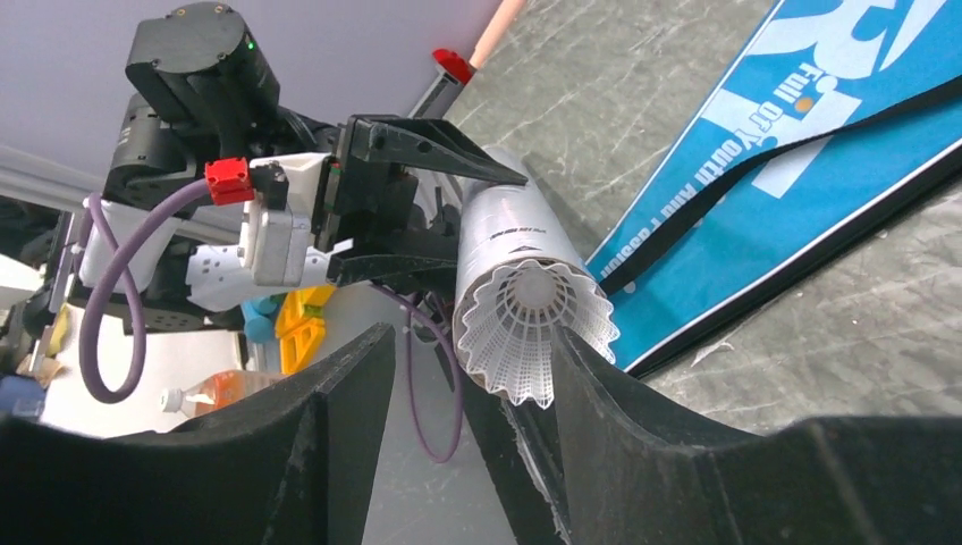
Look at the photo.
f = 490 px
If the gripper had to move its fingertip point to the white shuttlecock, what x, y, z displacement in metres along the camera axes (x forward, y right, z up) would that be?
Answer:
(0.065, 0.026, 0.008)
